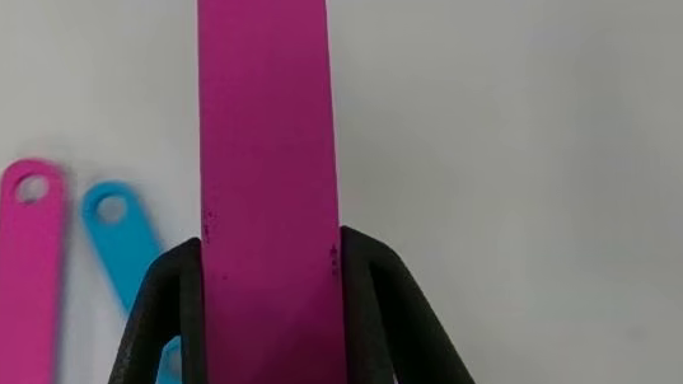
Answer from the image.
[request] I'd like the distance from the camera to the spot at pixel 583,357. Answer in a sentence.
[reply] Measured from the camera, the spot at pixel 583,357 is 246 millimetres away.
[request] I'd like the distance from the camera to the spot at pixel 271,305. Answer in a sentence.
[reply] Measured from the camera, the spot at pixel 271,305 is 124 millimetres away.
[request] I'd like the distance from the camera to the spot at pixel 560,56. Answer in a sentence.
[reply] Measured from the camera, the spot at pixel 560,56 is 278 millimetres away.
[request] I'd like the distance from the camera to the spot at pixel 346,216. Answer in a sentence.
[reply] Measured from the camera, the spot at pixel 346,216 is 253 millimetres away.
[request] I'd like the distance from the camera to the spot at pixel 89,329. Answer in a sentence.
[reply] Measured from the camera, the spot at pixel 89,329 is 234 millimetres away.
[request] I'd like the distance from the camera to the spot at pixel 288,197. Answer in a sentence.
[reply] Measured from the camera, the spot at pixel 288,197 is 130 millimetres away.
